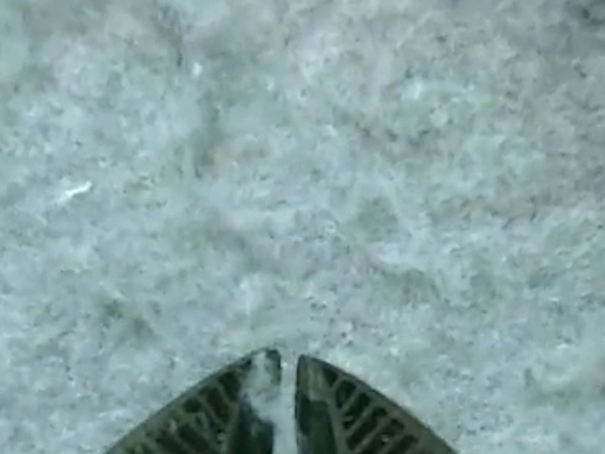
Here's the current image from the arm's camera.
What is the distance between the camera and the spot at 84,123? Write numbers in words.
Fifteen centimetres

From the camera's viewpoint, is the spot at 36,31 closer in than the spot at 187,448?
No

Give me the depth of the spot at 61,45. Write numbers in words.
Fifteen centimetres

